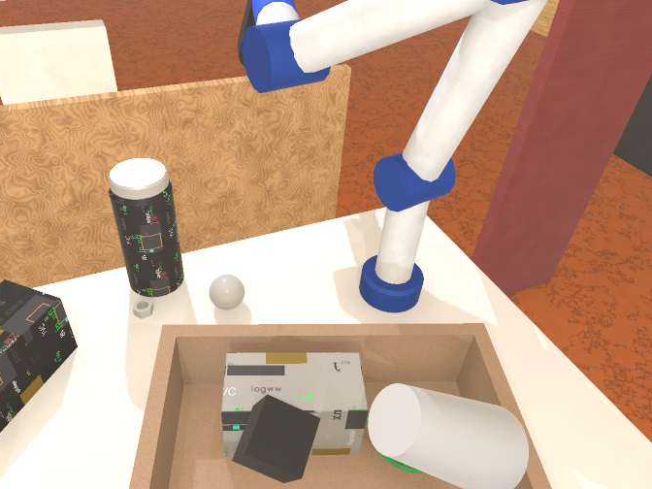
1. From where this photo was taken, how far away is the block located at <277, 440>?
14.5 in
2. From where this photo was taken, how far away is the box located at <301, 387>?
17.0 in
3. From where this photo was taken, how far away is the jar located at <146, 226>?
20.6 in
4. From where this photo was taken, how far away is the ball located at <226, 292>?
22.2 in
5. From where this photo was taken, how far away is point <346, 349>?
19.3 in
